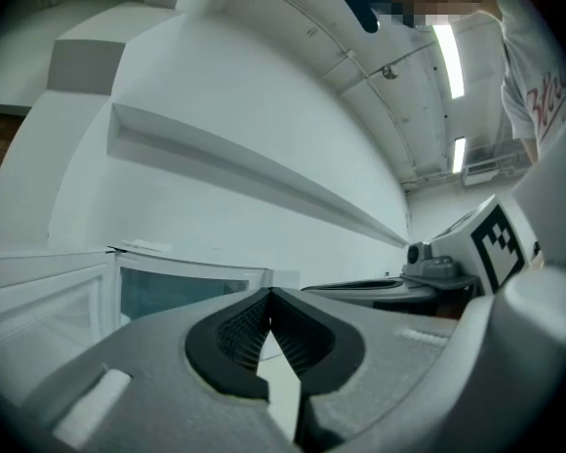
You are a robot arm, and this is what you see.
Depth estimate for pixel [384, 113], please. Answer: 5.4 ft
Tell me the distance between pixel [365, 243] and pixel [288, 120]. Answer: 4.9 ft
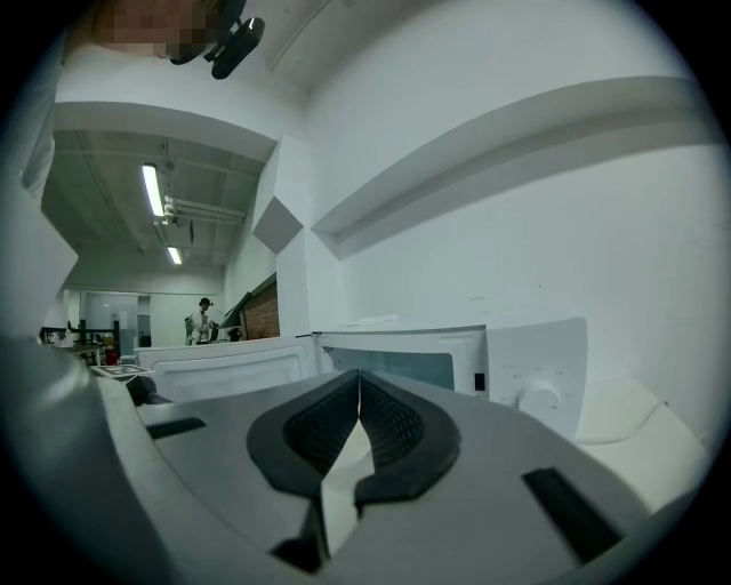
Depth estimate for pixel [392, 310], please. Answer: 2.1 ft
Tell me the distance between pixel [272, 215] and pixel [364, 208]. Answer: 1.6 ft
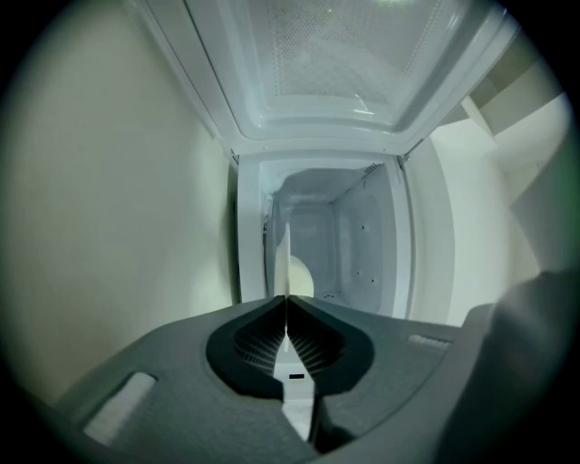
Depth estimate for pixel [292, 209], please. Answer: 1.4 ft
Tell me the distance between pixel [168, 294] and pixel [211, 251]. Answer: 0.2 ft
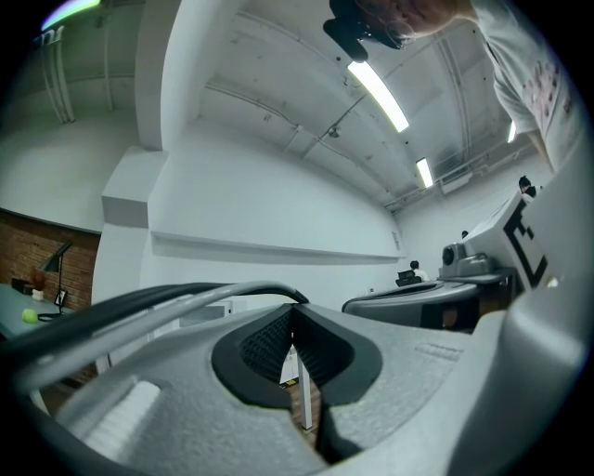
Depth estimate for pixel [384, 217], please. Answer: 12.0 ft
Tell me the distance between pixel [408, 257] and pixel [384, 217]. Answer: 5.4 ft
